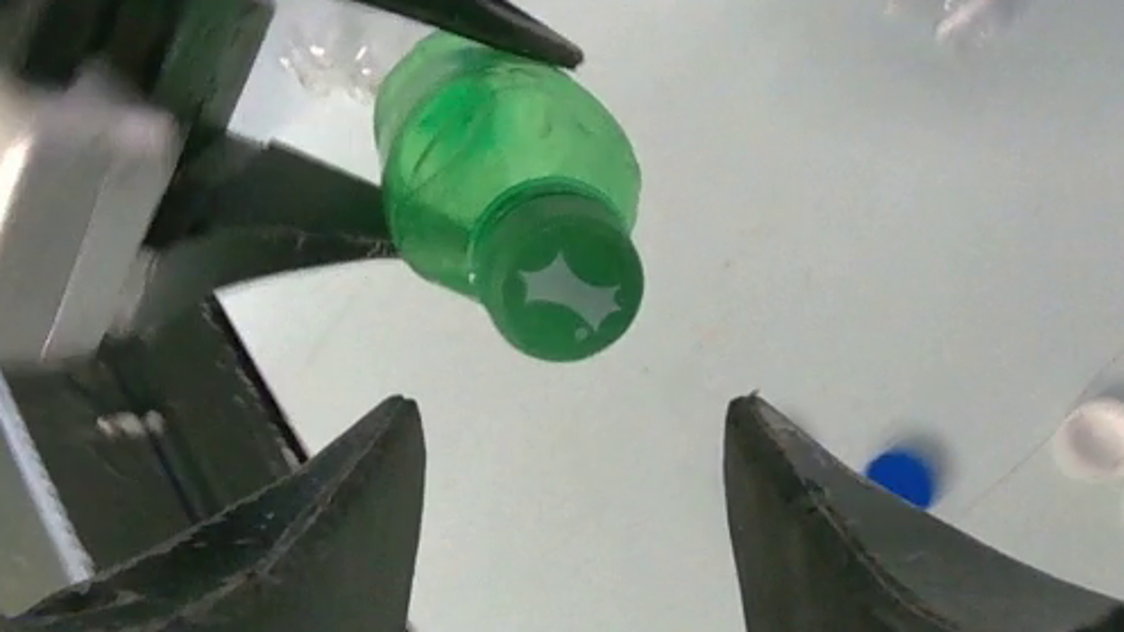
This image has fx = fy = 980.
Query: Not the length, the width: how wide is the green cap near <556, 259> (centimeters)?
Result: approximately 2.9 cm
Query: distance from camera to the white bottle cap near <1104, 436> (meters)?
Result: approximately 0.406 m
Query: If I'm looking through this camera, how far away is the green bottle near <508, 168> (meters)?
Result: approximately 0.201 m
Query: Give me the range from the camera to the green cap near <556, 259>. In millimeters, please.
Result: approximately 177 mm
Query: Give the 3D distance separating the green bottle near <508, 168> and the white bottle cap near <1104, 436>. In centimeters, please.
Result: approximately 32.3 cm
